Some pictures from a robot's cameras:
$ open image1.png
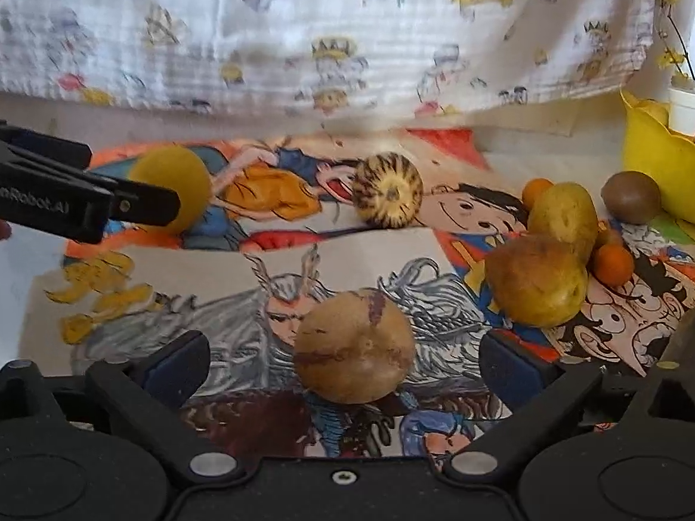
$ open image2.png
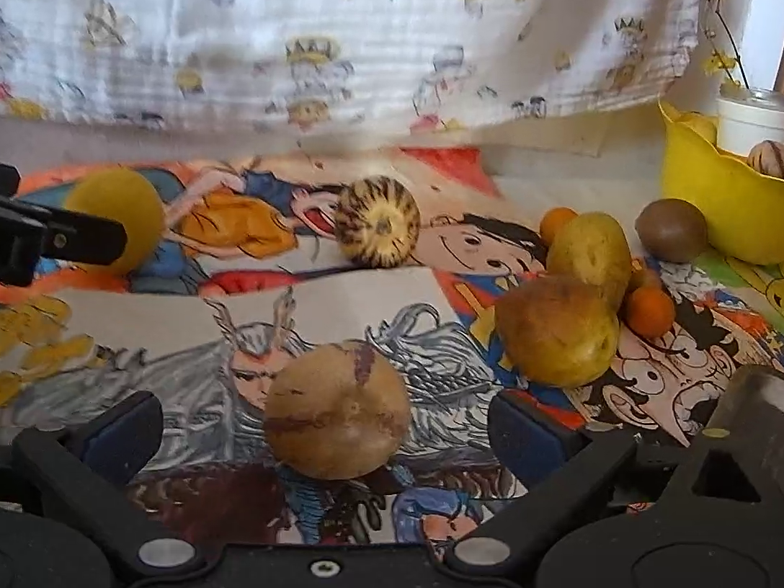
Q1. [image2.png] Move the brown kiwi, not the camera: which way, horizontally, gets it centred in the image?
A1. left

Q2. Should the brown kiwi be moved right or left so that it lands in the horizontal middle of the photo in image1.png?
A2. left

